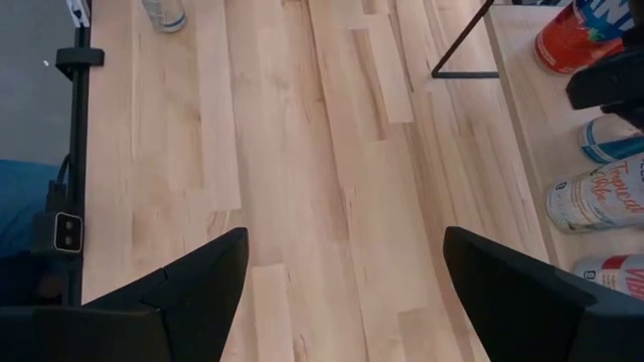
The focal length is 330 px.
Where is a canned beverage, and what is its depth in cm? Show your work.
Position in the image: (594, 201)
Edges: (593, 170), (601, 229)
Apparent size = sqrt((601 - 593)^2 + (229 - 170)^2) = 60 px
Physical size: about 5.2 cm
Depth = focal length * physical size / apparent size = 330 * 5.2 / 60 = 28.6 cm
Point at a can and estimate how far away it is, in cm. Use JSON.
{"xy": [580, 38], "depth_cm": 33.0}
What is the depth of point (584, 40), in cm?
32.8
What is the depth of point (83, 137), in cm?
43.3
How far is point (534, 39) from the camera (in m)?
0.39
